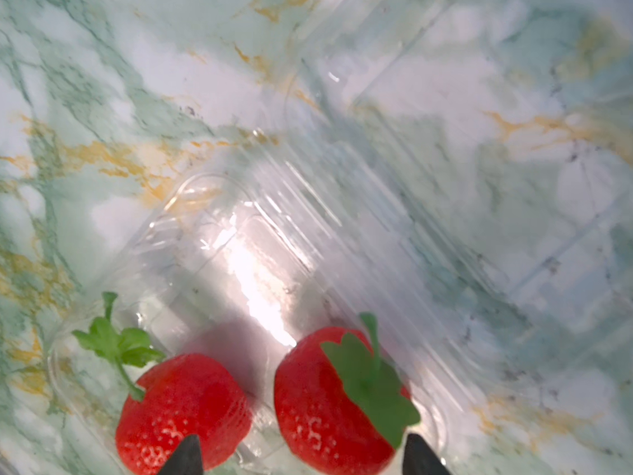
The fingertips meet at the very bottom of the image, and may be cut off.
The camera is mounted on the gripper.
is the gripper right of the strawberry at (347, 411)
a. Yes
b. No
b
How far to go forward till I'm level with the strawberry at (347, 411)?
0.014 meters
